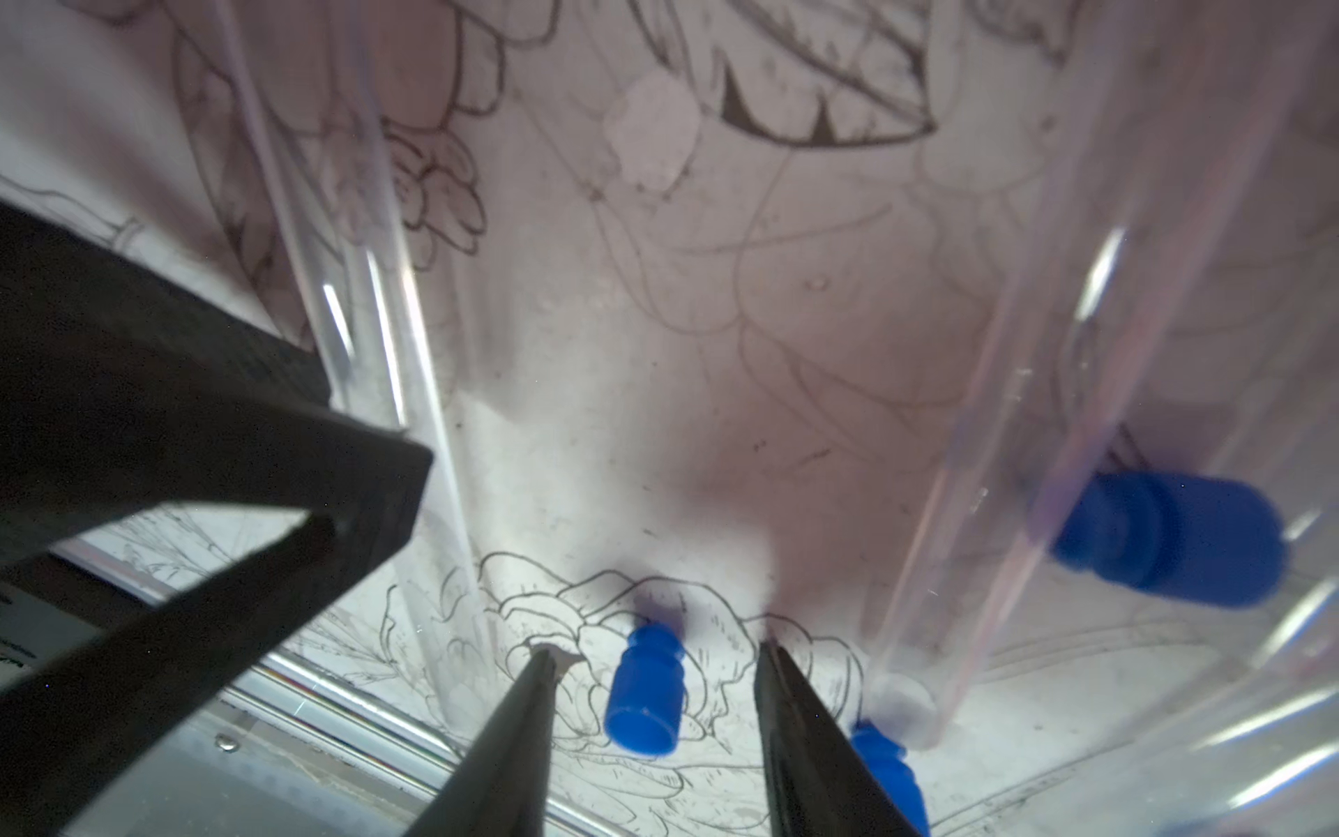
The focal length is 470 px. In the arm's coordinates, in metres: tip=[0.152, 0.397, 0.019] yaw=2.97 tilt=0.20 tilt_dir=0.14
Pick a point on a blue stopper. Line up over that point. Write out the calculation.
Blue stopper: pixel (644, 710)
Where the gripper would land: (661, 678)
Gap right in the picture ~ -0.002 m
Gap up in the picture ~ 0.002 m
Picture right, in the arm's axes = (cos(yaw), sin(yaw)) = (cos(2.97), sin(2.97)) = (-0.985, 0.171)
Picture up, in the arm's axes = (-sin(yaw), cos(yaw)) = (-0.171, -0.985)
Move = gap right * picture right + gap up * picture up = -0.002 * (-0.985, 0.171) + 0.002 * (-0.171, -0.985) = (0.002, -0.002) m
Goal = tip + move = (0.152, 0.397) + (0.002, -0.002) = (0.154, 0.395) m
Length of the move = sqrt(0.002**2 + (-0.002)**2) = 0.003 m
Lined up already (within 0.02 m)? 0.003 < 0.02, so yes
